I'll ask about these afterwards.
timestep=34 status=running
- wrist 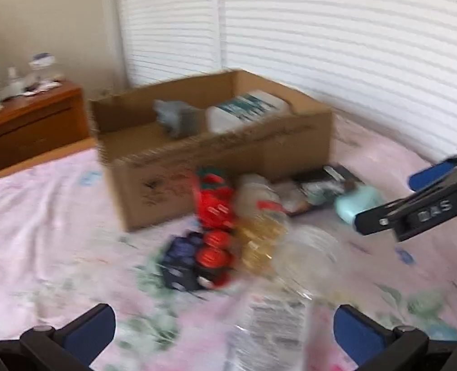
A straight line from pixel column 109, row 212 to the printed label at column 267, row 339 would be 22.2 cm long.
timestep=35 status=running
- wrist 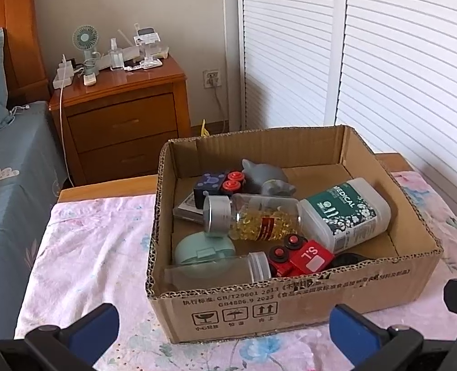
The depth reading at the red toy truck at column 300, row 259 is 29.7 cm.
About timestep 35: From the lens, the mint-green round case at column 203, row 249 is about 31.7 cm away.
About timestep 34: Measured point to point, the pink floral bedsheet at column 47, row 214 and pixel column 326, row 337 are 31.9 cm apart.
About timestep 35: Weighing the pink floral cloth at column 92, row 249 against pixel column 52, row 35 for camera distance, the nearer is the pink floral cloth at column 92, row 249.
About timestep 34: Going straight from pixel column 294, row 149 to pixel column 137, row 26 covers 125.3 cm.
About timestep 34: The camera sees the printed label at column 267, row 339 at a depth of 20.0 cm.
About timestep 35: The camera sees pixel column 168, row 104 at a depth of 114.1 cm.
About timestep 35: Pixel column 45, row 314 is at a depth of 30.1 cm.
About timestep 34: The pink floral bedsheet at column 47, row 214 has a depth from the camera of 34.8 cm.
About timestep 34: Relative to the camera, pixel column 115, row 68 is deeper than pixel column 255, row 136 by 120.9 cm.
